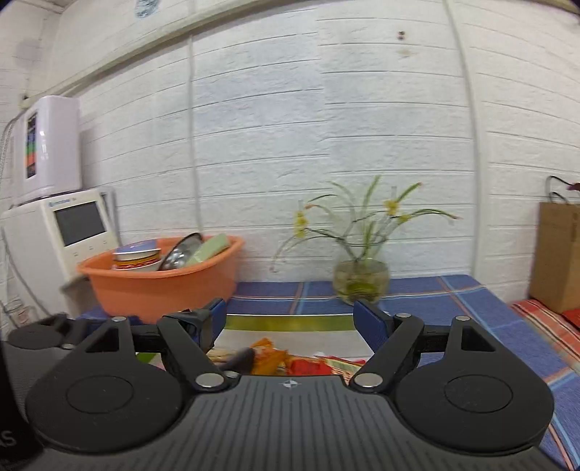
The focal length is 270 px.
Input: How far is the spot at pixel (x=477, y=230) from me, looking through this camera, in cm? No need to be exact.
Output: 52 centimetres
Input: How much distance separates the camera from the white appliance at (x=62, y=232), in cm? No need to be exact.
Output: 48 centimetres
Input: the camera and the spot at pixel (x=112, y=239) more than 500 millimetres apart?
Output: Yep
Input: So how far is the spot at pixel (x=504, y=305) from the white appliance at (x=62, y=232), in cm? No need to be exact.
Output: 96 centimetres
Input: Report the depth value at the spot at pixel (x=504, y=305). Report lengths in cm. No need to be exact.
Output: 37 centimetres
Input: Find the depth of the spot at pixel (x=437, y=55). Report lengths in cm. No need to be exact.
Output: 45 centimetres
